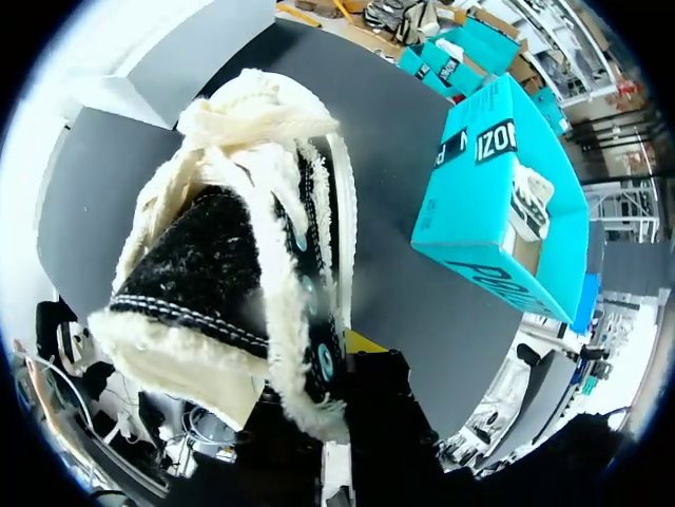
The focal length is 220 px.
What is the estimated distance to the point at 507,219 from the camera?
0.157 m

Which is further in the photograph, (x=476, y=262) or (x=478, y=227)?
(x=476, y=262)

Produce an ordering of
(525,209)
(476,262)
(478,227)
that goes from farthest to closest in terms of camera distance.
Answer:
(525,209)
(476,262)
(478,227)

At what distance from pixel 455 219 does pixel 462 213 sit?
0.012 m

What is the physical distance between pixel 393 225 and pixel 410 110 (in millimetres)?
203

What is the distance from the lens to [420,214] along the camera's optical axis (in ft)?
0.993

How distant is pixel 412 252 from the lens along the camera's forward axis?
0.308 meters

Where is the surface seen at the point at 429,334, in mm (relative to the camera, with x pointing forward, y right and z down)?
(321, 145, 134)

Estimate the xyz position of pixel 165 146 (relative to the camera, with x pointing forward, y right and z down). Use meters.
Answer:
(0.218, -0.251, -0.151)

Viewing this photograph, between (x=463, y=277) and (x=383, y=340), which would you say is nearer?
(x=383, y=340)

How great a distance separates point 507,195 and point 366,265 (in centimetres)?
19.3

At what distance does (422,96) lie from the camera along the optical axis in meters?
0.308

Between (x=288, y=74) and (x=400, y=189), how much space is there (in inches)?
9.89

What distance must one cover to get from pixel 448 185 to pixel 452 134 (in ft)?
0.349

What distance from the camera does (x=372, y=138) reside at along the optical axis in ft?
0.947

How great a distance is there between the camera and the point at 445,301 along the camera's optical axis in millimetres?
326

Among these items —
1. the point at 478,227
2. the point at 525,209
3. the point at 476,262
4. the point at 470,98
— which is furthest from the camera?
the point at 525,209

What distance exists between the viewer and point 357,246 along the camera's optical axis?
28.8 centimetres

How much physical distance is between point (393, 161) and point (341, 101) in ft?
0.395

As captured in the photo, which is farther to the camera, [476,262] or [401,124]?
[401,124]

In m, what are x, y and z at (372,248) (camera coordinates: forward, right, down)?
(0.293, 0.044, -0.004)

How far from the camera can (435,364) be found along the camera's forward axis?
0.329m

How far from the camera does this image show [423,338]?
319 mm
